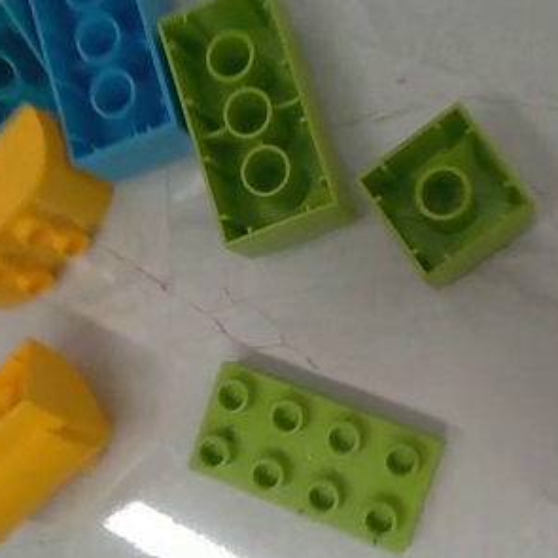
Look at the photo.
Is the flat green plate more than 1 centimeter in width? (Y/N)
Y
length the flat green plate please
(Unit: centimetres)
approximately 6.3 centimeters
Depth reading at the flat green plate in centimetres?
approximately 19.6 centimeters
